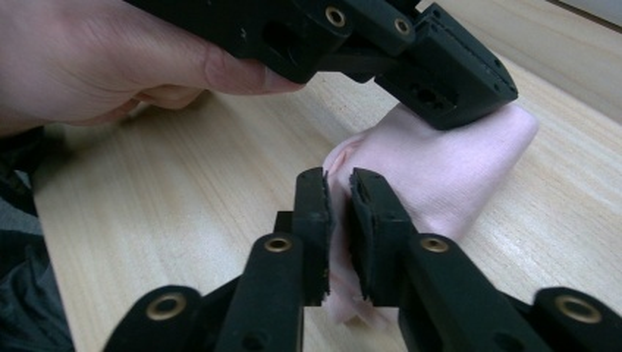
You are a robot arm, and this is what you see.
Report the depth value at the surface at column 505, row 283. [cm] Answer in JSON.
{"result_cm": 10.9}

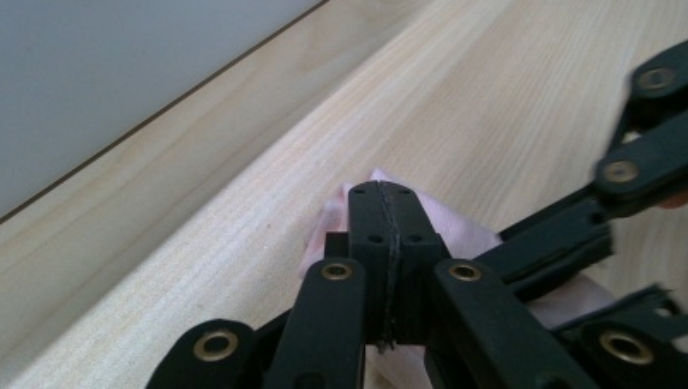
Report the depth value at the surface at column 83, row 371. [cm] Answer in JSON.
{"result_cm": 9.9}

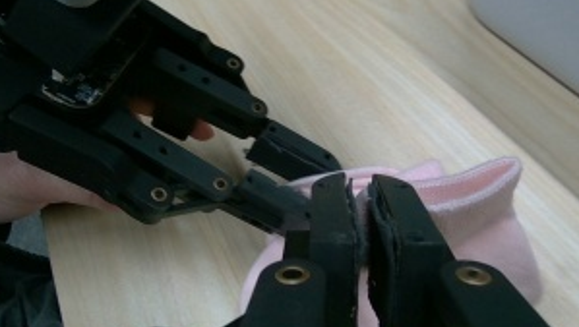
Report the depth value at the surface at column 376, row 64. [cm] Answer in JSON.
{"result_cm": 23.7}

